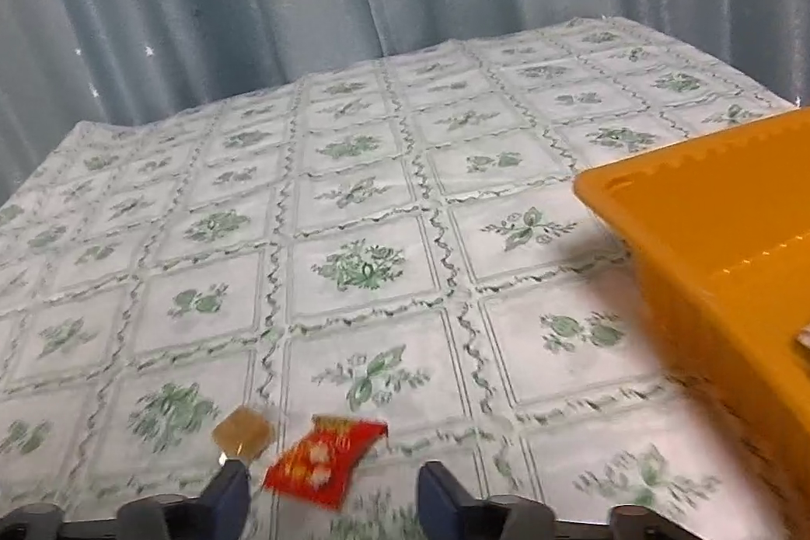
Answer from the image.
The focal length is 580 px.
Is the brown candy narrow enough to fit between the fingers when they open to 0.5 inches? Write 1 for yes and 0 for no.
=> 0
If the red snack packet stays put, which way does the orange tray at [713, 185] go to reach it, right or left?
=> left
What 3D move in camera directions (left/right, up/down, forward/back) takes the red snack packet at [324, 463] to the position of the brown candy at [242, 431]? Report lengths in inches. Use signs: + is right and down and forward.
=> (-1.4, -0.3, 1.1)
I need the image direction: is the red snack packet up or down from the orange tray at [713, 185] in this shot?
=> down
